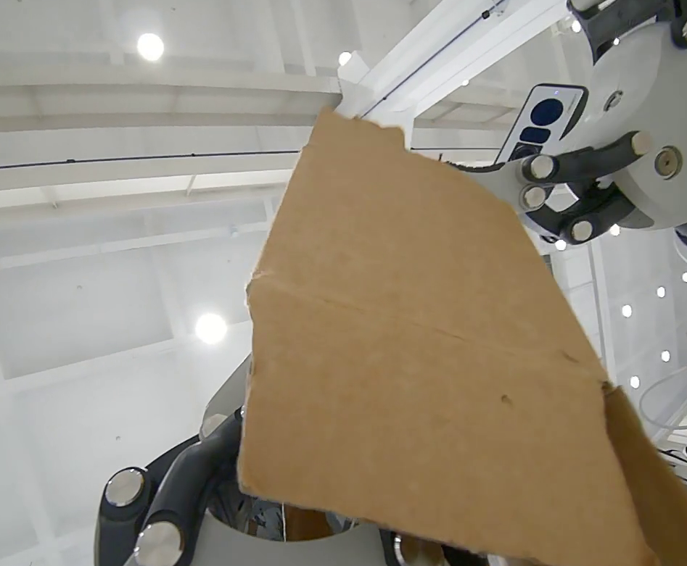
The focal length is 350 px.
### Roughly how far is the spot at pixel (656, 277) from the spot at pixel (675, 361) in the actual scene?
4.2 feet.

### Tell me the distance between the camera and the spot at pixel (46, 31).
8.4 feet.

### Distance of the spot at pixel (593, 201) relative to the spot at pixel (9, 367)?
12.6 feet.

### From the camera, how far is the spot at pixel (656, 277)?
16.8 feet.

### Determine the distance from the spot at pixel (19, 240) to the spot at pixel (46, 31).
5.7 feet.

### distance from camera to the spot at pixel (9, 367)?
8.4 feet.

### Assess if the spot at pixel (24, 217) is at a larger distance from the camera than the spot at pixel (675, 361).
No.

